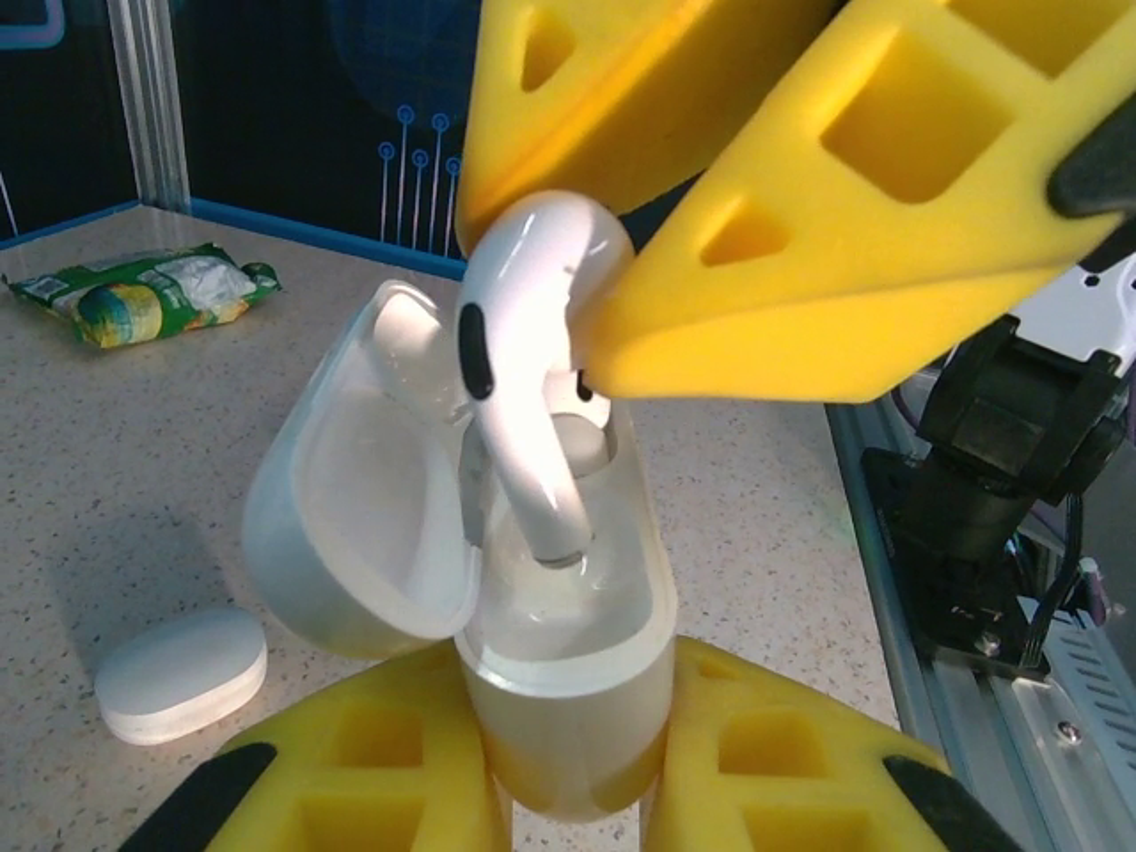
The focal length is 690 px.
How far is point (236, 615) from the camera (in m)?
0.284
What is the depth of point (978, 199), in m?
0.049
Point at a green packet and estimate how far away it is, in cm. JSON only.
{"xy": [155, 293], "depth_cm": 49.2}
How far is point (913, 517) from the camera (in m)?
0.431
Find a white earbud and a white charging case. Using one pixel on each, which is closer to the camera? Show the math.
White earbud: pixel (558, 247), depth ≈ 5.5 cm
White charging case: pixel (190, 670), depth ≈ 25.9 cm
Comparison: 5.5 < 25.9
Answer: white earbud
